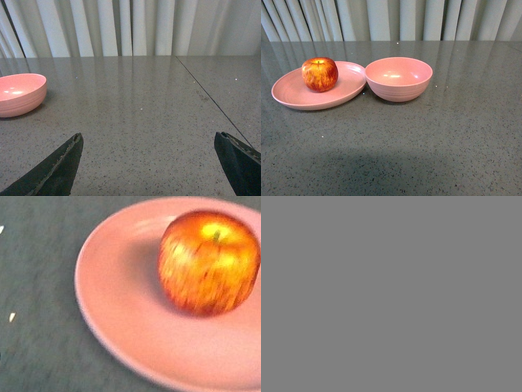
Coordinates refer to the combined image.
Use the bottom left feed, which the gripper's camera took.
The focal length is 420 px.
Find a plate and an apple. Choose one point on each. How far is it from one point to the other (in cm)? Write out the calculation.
Plate: pixel (124, 301), depth ≈ 31.3 cm
Apple: pixel (209, 262), depth ≈ 26.3 cm
Gap in the image plane ≈ 6.2 cm
Depth gap = 31.3 - 26.3 = 5.0 cm
Distance = √(gap in the image plane² + depth gap²) = √(6.2² + 5.0²) = 8.0 cm
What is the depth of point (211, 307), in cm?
27.8
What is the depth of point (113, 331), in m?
0.28
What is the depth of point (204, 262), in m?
0.26
